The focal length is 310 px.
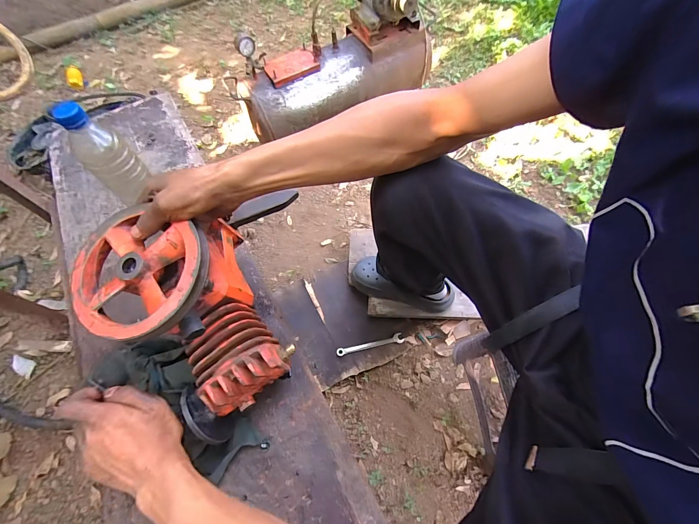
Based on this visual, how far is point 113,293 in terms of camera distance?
0.327m

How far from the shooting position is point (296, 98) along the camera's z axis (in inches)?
40.01

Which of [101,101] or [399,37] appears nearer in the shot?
[399,37]

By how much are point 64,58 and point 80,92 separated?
0.300 metres

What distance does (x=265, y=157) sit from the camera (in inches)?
13.25

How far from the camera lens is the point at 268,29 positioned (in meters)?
1.698

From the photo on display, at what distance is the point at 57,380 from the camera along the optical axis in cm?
89.8

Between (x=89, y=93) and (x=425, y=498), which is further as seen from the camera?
(x=89, y=93)

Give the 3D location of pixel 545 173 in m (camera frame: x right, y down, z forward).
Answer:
(0.672, -0.306, 1.078)

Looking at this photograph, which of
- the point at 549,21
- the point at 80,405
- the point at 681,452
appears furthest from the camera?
the point at 549,21

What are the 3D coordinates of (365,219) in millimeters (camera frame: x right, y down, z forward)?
(55, -148, 1084)

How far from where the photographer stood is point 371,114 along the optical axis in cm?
33.3

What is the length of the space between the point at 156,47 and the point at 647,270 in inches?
86.98

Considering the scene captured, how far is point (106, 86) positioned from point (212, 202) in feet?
5.667

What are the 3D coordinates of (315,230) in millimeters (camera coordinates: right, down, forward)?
(-118, -110, 1088)

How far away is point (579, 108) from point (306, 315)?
770 millimetres

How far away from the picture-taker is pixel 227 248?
0.449 m

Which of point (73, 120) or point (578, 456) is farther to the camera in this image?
point (73, 120)

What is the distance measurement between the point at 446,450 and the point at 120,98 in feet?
6.184

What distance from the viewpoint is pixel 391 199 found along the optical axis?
1.321 feet

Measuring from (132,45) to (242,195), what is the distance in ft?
6.492

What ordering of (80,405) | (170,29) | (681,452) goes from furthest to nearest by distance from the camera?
(170,29) > (80,405) > (681,452)

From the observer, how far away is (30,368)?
907 millimetres
